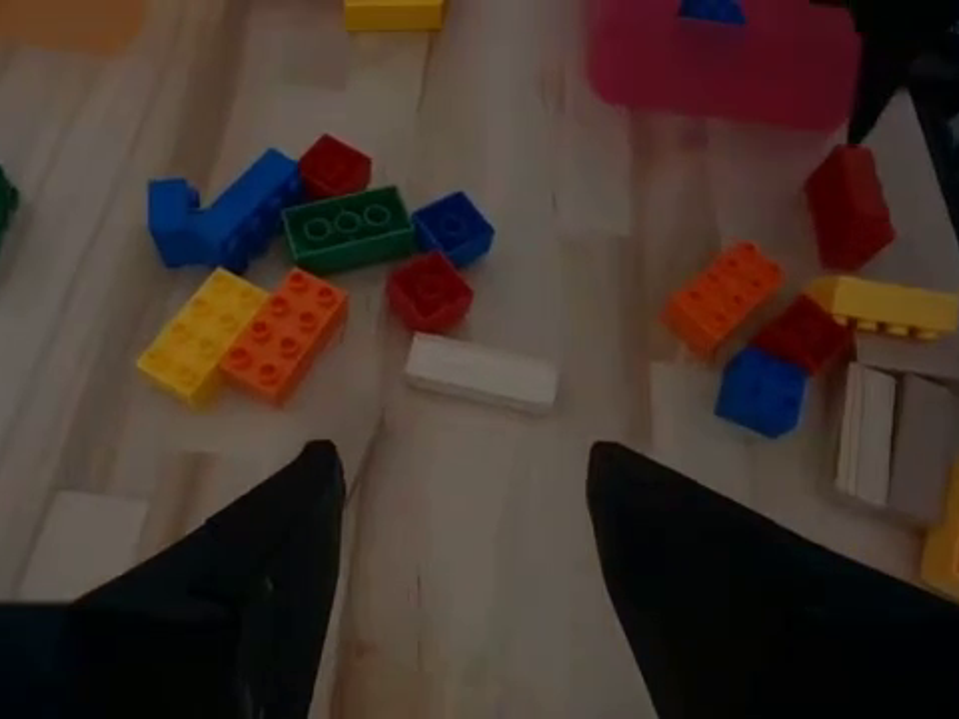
How wide should I open the fingers to get around the orange block seen at column 300, row 318?
A) 0.9 inches B) 1.3 inches C) 0.6 inches
B) 1.3 inches
The small blue brick seen at column 456, row 230 — how wide is it in reality?
A) 1.5 inches B) 0.8 inches C) 2.9 inches
A) 1.5 inches
Give me the longest visible dimension of the orange block seen at column 300, row 318.
A) 11.7 inches B) 25.1 inches C) 5.4 inches D) 2.5 inches
D) 2.5 inches
